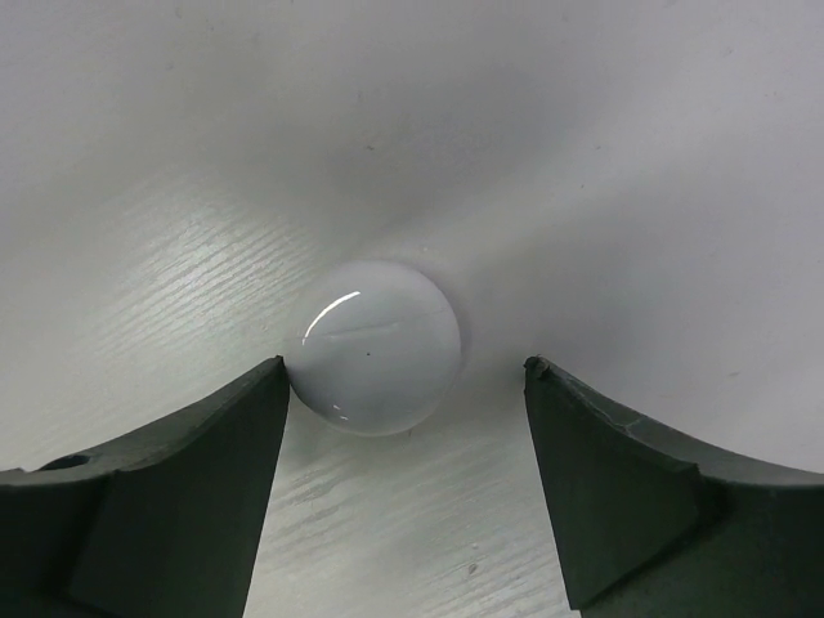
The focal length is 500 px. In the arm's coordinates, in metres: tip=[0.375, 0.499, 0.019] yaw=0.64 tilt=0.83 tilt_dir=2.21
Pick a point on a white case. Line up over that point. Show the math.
White case: at (381, 349)
Going straight down, the gripper lands at: (405, 367)
Error right in the picture ≈ -0.007 m
Error up in the picture ≈ 0.006 m
Picture right, in the arm's axes = (cos(yaw), sin(yaw)) = (cos(0.64), sin(0.64)) = (0.802, 0.597)
Picture up, in the arm's axes = (-sin(yaw), cos(yaw)) = (-0.597, 0.802)
Move = error right × picture right + error up × picture up = -0.007 × (0.802, 0.597) + 0.006 × (-0.597, 0.802) = (-0.009, 0.001) m
Target = tip + move = (0.375, 0.499) + (-0.009, 0.001) = (0.366, 0.500) m
Distance to move = √((-0.009)² + 0.001²) = 0.009 m
Already lined up (within 0.02 m)? 0.009 < 0.02, so yes
